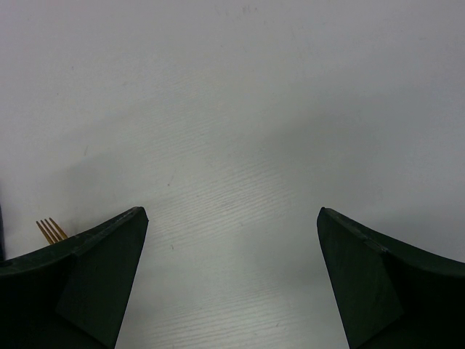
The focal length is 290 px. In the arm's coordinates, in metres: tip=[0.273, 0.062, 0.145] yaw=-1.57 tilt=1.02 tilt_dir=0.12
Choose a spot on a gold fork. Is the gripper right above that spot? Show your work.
Gold fork: pixel (55, 234)
Where the gripper would land: (261, 215)
Error right in the image ≈ -0.247 m
Error up in the image ≈ -0.020 m
Image right, in the arm's axes = (cos(yaw), sin(yaw)) = (cos(-1.57), sin(-1.57)) = (0.001, -1.000)
Image up, in the arm's axes = (-sin(yaw), cos(yaw)) = (1.000, 0.001)
Move = error right × image right + error up × image up = -0.247 × (0.001, -1.000) + (-0.020) × (1.000, 0.001) = (-0.020, 0.247) m
New position = tip + move = (0.273, 0.062) + (-0.020, 0.247) = (0.253, 0.309) m
Distance to move = √((-0.020)² + 0.247²) = 0.248 m
Lined up (within 0.02 m)? 0.248 ≥ 0.02, so no
